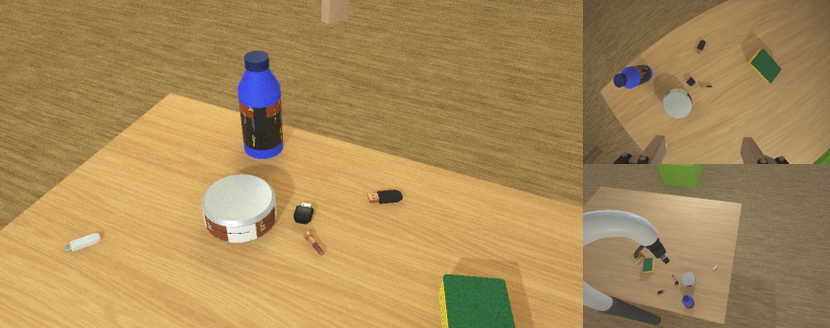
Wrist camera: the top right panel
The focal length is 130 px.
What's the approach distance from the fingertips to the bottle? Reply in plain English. About 6.5 inches along the axis.
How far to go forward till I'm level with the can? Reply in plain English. Something like 9.5 inches.
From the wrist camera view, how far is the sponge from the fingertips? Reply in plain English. Around 12.1 inches, I'd say.
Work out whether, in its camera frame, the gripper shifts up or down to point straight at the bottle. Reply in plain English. Up, as the camera sees it.
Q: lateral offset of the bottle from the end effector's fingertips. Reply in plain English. Probably 6.3 inches to the left.
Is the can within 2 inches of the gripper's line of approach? No.
